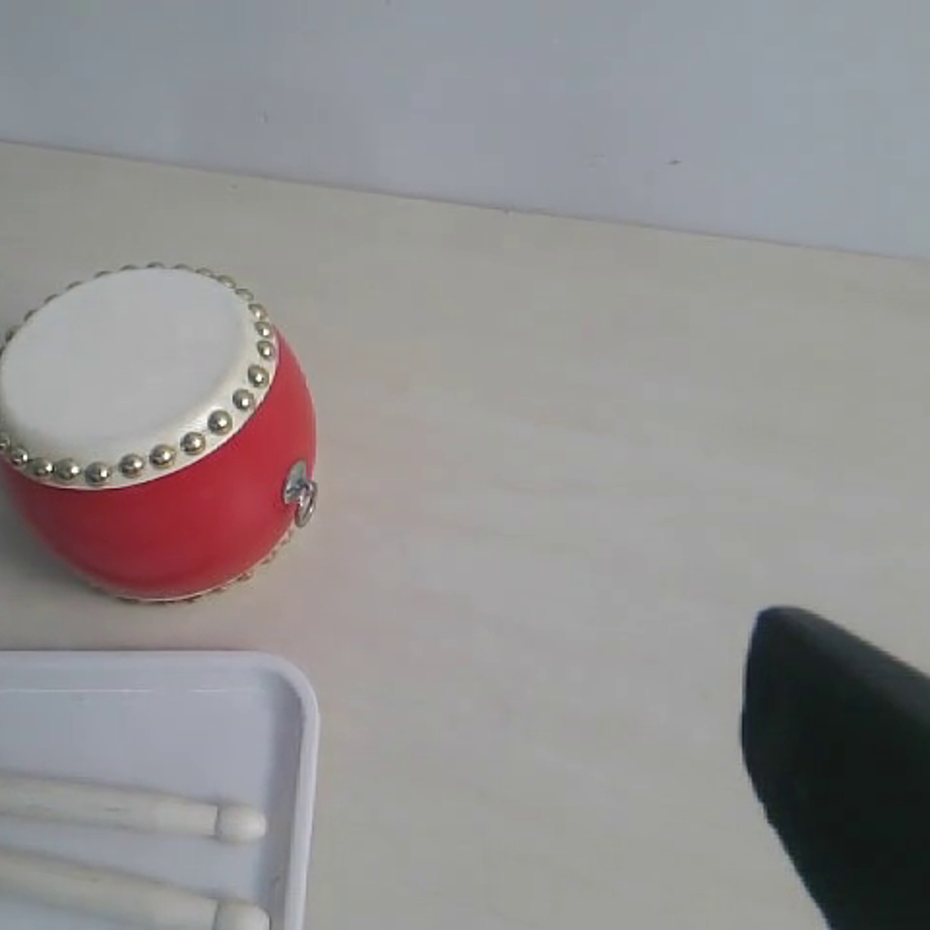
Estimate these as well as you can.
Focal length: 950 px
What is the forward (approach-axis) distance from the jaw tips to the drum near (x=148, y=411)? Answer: The drum near (x=148, y=411) is 0.247 m ahead.
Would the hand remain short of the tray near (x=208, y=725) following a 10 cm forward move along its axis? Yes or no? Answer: Yes.
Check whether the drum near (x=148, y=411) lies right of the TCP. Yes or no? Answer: No.
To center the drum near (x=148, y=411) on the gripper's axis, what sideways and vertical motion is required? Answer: Move the gripper 0.075 m left and 0.050 m down.
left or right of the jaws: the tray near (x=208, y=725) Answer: Should be left.
